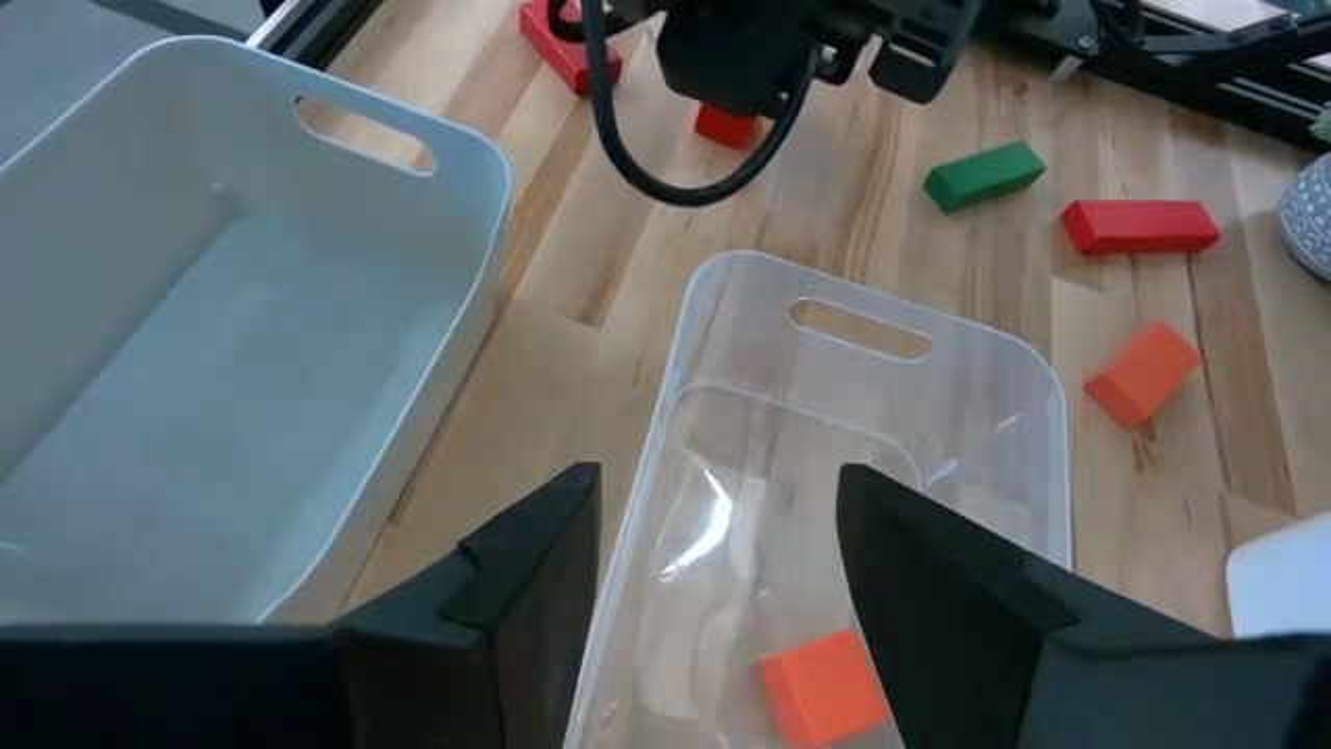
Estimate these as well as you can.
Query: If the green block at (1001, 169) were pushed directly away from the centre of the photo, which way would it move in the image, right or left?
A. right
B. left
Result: A
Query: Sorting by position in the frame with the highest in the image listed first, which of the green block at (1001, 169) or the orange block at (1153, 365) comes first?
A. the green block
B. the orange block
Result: A
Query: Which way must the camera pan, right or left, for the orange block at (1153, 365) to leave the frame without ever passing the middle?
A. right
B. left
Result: B
